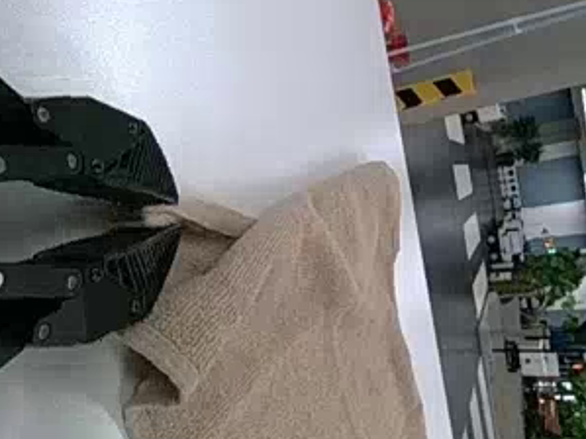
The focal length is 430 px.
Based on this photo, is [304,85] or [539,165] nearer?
[304,85]

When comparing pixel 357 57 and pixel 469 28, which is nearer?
pixel 357 57

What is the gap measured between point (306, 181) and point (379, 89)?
0.727 ft

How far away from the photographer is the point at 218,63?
25.3 centimetres

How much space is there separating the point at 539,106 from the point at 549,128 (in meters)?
0.43

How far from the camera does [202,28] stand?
0.25 m

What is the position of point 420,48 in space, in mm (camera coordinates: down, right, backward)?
(-780, 580, -1896)

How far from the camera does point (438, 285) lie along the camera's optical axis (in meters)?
3.73

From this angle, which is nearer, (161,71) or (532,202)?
(161,71)

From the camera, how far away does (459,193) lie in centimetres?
517.2

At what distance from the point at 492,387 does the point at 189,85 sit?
5.99 meters

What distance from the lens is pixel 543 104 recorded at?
7.36m

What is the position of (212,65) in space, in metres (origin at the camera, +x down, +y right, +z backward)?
(-0.089, -0.046, -0.249)

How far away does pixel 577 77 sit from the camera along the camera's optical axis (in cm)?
205.9

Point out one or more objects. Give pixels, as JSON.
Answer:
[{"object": "towel", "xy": [310, 310]}]

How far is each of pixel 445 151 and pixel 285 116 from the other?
4.92 m

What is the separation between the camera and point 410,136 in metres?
3.64

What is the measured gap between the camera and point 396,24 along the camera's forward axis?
1867 mm
